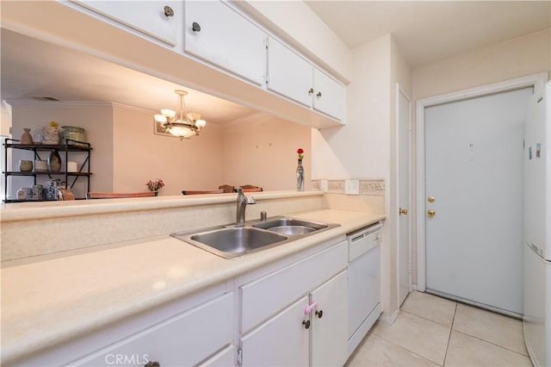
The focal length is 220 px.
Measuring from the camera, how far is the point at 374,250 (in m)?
1.70

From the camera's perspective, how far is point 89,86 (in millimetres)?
3115

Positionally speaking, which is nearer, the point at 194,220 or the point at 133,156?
the point at 194,220

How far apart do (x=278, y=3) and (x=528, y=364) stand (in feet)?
8.92

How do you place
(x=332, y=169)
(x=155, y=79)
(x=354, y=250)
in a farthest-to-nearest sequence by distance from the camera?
(x=155, y=79) > (x=332, y=169) > (x=354, y=250)

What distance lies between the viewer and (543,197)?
121cm

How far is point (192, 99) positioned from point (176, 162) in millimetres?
1576

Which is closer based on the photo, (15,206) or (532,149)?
(15,206)

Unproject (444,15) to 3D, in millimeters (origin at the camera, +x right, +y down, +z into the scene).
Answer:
(1248, -1242, 1615)

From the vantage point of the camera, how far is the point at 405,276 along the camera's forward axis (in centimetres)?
214

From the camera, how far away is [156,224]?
3.50 ft

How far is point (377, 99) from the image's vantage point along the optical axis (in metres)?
1.86

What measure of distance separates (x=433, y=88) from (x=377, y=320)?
2.29m

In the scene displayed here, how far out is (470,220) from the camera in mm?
2070

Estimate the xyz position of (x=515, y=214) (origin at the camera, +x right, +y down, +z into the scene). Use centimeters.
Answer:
(205, 26, 187)

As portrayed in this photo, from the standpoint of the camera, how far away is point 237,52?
1.14m

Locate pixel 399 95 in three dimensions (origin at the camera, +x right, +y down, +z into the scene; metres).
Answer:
(1.13, -0.80, 2.00)

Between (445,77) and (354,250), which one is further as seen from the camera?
(445,77)

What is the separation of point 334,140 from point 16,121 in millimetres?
5154

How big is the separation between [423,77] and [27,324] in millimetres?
3132

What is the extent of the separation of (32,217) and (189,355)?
73cm

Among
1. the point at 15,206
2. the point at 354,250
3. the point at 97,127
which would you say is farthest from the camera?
the point at 97,127

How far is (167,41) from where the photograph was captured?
0.91m
